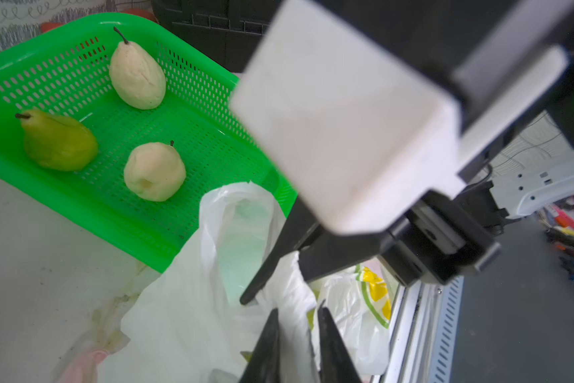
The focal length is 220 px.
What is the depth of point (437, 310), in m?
0.423
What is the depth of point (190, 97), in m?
0.389
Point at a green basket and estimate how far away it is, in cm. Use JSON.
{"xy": [192, 139], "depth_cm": 38.7}
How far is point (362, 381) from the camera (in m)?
0.061
